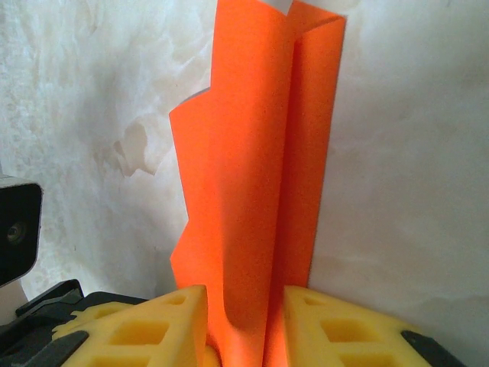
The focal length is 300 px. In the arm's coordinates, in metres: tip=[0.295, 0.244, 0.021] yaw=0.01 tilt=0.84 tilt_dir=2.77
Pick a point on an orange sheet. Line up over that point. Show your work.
Orange sheet: at (252, 135)
Where the gripper would land: (246, 300)
Gap right in the image ≈ 0.004 m
Gap up in the image ≈ 0.050 m
Image right, in the arm's axes = (cos(yaw), sin(yaw)) = (cos(0.01), sin(0.01)) = (1.000, 0.010)
Image up, in the arm's axes = (-sin(yaw), cos(yaw)) = (-0.010, 1.000)
Move = gap right * image right + gap up * image up = 0.004 * (1.000, 0.010) + 0.050 * (-0.010, 1.000) = (0.004, 0.050) m
Target = tip + move = (0.295, 0.244) + (0.004, 0.050) = (0.299, 0.294) m
Distance to move = sqrt(0.004^2 + 0.050^2) = 0.050 m
Lined up before the move (within 0.02 m)? 0.050 >= 0.02, so no
